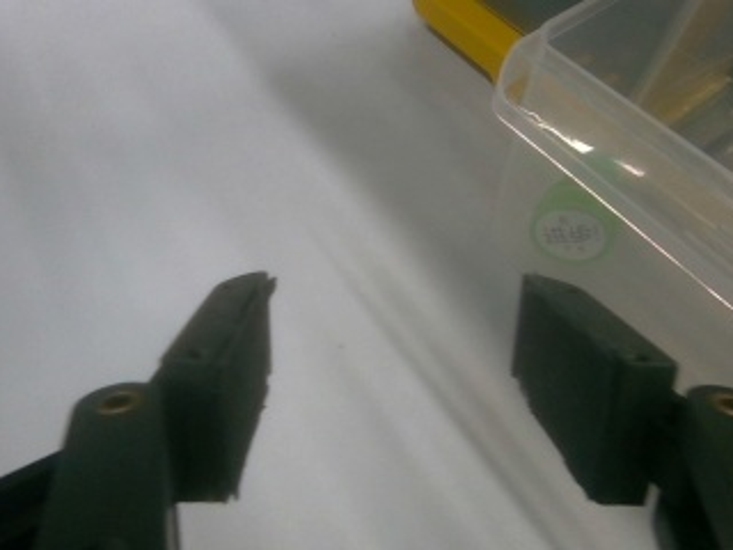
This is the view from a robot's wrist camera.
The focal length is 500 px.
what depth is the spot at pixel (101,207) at 21.8 cm
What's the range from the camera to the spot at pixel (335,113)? 24.3 cm
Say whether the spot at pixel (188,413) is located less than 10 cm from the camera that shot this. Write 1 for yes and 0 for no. 1
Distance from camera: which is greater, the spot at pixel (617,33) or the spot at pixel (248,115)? The spot at pixel (248,115)
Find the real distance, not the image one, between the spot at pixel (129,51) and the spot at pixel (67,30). 4.6 cm
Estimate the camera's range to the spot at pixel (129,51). 26.8 cm
